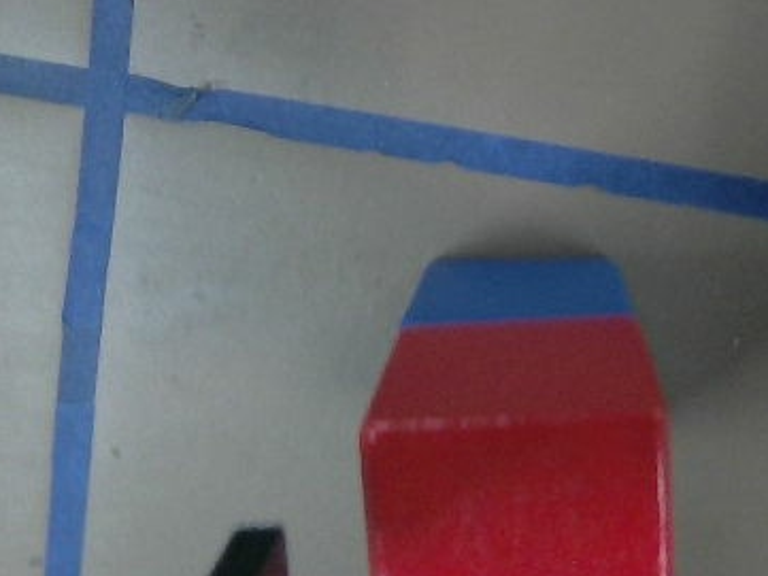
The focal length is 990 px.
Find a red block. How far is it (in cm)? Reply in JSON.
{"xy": [515, 441], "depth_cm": 15.6}
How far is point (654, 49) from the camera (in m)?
0.239
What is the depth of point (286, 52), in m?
0.242
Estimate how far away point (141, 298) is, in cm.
25.5
